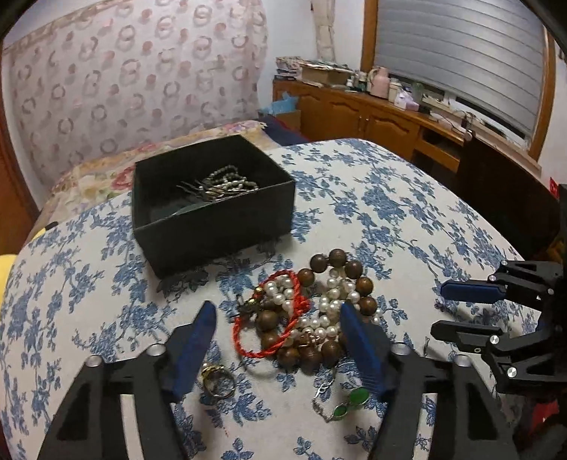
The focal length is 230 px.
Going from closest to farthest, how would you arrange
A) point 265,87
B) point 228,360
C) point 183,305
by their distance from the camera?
point 228,360, point 183,305, point 265,87

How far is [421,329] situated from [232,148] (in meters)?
0.27

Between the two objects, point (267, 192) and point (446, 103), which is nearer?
point (267, 192)

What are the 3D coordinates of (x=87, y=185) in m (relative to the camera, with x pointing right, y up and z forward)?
(-0.944, 0.239, 0.801)

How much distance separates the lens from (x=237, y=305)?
15.9cm

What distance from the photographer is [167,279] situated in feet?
0.56

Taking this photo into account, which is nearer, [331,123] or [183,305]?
[183,305]

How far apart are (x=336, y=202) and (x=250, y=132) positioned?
1112 millimetres

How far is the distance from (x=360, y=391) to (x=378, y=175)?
0.29 metres

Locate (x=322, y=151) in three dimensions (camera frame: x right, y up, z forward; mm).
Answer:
(65, 132, 366)

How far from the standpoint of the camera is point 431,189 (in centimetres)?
30.7

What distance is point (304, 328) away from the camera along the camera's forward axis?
0.14m

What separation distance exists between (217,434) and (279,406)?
4.2 centimetres

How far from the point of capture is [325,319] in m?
0.14

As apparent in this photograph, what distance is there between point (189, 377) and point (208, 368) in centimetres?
6.4

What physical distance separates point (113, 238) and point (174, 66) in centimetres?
194.2

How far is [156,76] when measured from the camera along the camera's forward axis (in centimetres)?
135.5

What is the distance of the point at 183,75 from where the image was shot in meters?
1.48

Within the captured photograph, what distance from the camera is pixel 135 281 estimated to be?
6.48 inches

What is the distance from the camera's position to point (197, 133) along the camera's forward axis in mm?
1227

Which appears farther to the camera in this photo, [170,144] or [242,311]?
[170,144]

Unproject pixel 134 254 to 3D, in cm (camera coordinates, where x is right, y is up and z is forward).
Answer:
(-14.2, -2.1, 18.7)

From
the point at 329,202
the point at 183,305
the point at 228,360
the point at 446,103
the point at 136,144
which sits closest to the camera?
the point at 228,360
